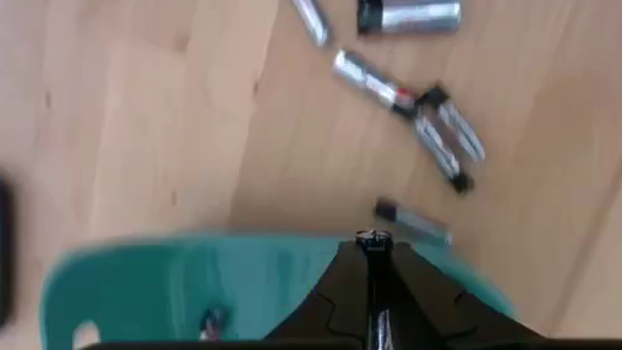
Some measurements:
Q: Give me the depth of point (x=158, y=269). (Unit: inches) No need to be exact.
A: That's 9 in.
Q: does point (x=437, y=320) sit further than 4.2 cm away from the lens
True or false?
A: true
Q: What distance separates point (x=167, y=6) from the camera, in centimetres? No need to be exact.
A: Roughly 23 cm from the viewpoint.
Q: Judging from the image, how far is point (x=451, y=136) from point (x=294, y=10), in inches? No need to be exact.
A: Approximately 4 in.
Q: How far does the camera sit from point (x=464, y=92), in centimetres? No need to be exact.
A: Close to 20 cm.
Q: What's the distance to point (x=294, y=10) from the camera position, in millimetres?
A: Maybe 214 mm.
